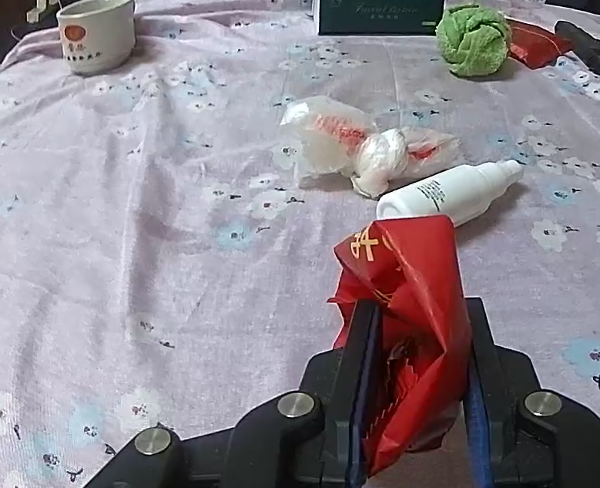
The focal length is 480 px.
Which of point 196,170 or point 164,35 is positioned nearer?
point 196,170

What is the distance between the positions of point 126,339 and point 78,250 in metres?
0.07

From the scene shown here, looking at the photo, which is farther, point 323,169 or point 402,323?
point 323,169

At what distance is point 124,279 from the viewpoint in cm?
22.5

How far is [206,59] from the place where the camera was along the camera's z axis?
1.433ft

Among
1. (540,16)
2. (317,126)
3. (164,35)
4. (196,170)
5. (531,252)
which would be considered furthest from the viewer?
(540,16)

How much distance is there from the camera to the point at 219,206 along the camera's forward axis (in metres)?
0.27

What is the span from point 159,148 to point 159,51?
207mm

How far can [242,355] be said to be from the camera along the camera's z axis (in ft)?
0.64

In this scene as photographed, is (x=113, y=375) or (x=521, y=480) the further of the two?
(x=113, y=375)

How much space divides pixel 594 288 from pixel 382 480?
147 millimetres

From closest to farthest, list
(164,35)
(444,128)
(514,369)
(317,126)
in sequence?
(514,369), (317,126), (444,128), (164,35)

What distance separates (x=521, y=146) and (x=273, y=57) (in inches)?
10.25

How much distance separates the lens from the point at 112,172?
0.976 feet

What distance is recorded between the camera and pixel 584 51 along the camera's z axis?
0.44m

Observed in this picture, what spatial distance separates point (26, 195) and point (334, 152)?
8.30 inches

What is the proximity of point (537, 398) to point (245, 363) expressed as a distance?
138 millimetres

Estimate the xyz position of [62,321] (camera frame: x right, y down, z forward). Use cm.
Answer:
(-11.7, 3.9, 20.7)

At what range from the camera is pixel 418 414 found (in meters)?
0.08

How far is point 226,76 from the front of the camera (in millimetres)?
412

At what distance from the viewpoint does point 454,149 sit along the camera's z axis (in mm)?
268

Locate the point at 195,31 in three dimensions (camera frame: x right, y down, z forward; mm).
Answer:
(-130, -233, 494)

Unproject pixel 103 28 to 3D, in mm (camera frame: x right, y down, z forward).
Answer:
(-207, -200, 408)
